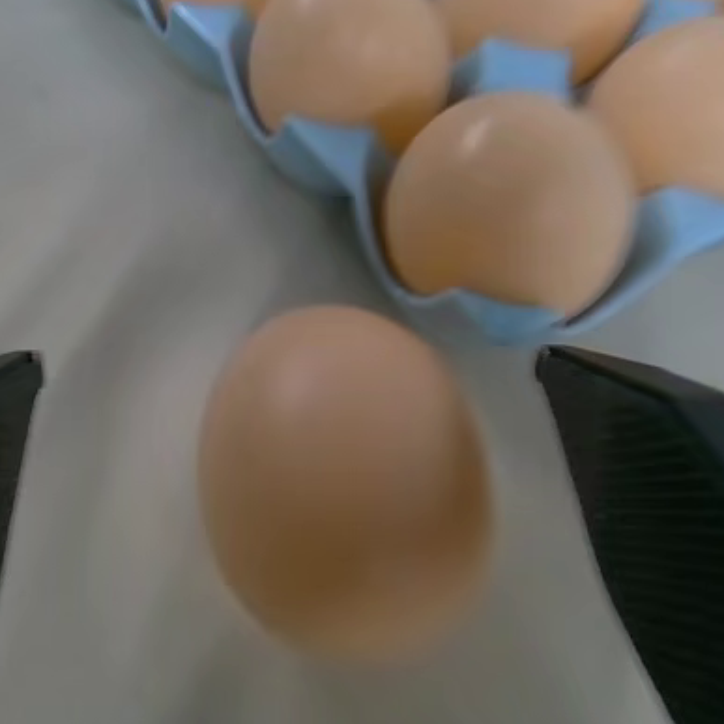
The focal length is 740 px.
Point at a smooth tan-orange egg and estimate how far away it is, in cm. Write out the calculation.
Pixel: (509, 204)
Opposite edges: (392, 180), (633, 217)
Span in pixels = sqrt((633 - 392)^2 + (217 - 180)^2) = 244 px
Actual span: about 4.2 cm
Depth = focal length * actual span / span in pixels = 740 * 4.2 / 244 = 12.7 cm
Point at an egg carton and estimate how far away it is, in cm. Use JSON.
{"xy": [691, 221], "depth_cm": 13.9}
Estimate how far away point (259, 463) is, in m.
0.097
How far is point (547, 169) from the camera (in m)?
0.120
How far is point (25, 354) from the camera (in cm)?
9.6
